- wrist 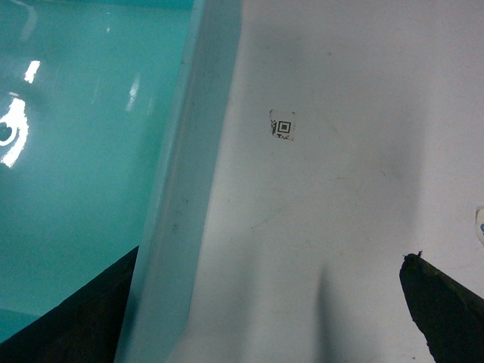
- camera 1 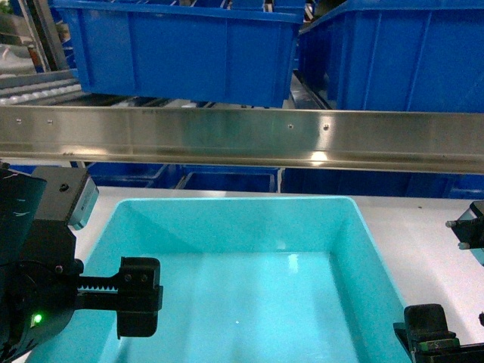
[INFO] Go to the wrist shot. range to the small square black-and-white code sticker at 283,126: 18.9 centimetres
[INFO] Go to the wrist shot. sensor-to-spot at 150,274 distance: 8.4 centimetres
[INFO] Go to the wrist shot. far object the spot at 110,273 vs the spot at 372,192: The spot at 372,192
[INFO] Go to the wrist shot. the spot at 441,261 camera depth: 16.5 centimetres
